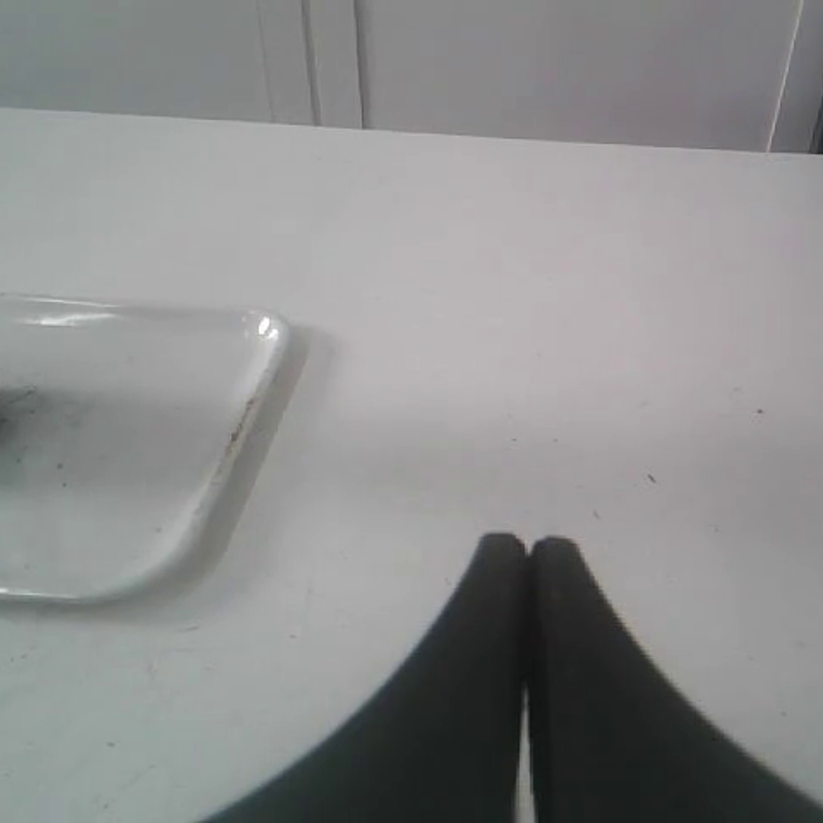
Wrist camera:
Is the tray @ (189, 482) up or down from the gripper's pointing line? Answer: down
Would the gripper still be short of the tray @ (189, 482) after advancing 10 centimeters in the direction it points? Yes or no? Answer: yes
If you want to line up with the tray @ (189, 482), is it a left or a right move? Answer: left
